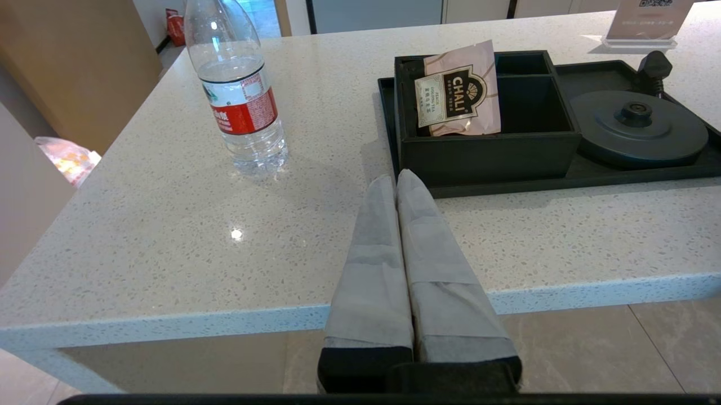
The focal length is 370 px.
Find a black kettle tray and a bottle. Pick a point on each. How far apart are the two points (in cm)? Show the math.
Black kettle tray: pixel (594, 76), depth ≈ 51.2 cm
Bottle: pixel (221, 37), depth ≈ 30.3 cm
Difference in the image plane ≈ 44.8 cm
Depth difference = 51.2 - 30.3 = 20.9 cm
Straight-line distance = √(difference in the image plane² + depth difference²) = √(44.8² + 20.9²) = 49.4 cm
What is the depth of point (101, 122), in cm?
188.2
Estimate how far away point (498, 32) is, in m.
0.661
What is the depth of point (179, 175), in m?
0.423
